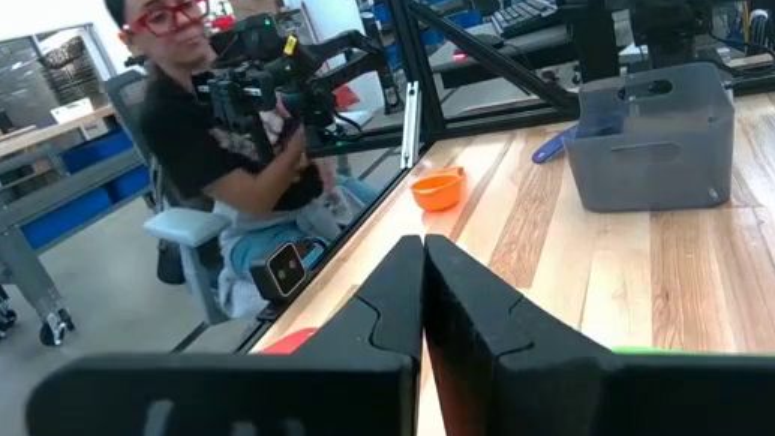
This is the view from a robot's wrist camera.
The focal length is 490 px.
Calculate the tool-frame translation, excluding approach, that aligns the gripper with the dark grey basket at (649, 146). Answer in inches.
8.8 to the right / 2.9 down

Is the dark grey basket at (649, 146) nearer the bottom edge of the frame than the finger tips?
no

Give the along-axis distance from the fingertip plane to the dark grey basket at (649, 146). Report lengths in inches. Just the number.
12.0

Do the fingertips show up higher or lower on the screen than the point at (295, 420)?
higher

